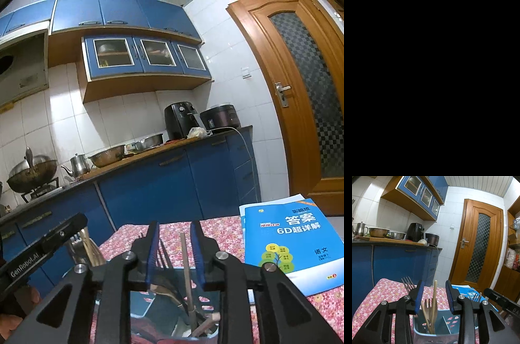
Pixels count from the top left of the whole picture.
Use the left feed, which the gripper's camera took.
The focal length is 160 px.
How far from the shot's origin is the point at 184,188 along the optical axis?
823mm

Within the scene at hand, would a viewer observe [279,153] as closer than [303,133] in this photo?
No

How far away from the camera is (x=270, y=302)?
4.1cm

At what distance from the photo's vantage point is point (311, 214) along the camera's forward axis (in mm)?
252

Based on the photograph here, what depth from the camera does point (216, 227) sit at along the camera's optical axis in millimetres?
361

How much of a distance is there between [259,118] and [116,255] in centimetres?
135.4

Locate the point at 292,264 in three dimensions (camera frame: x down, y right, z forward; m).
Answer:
(0.134, 0.181, 0.162)

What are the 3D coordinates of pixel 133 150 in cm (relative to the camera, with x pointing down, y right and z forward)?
(-14.5, -25.6, 105.7)

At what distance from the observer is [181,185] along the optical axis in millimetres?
813

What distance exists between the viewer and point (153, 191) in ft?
2.353

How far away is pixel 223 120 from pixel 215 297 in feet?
4.061

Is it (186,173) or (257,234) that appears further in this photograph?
(186,173)

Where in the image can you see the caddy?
(162, 311)

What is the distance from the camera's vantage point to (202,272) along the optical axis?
0.228ft

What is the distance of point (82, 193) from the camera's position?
0.540 m

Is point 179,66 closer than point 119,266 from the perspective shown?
No

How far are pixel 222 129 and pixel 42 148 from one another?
1.292m

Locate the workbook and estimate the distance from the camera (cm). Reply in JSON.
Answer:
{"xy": [295, 243], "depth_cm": 20.3}

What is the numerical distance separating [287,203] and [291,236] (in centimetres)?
14.3
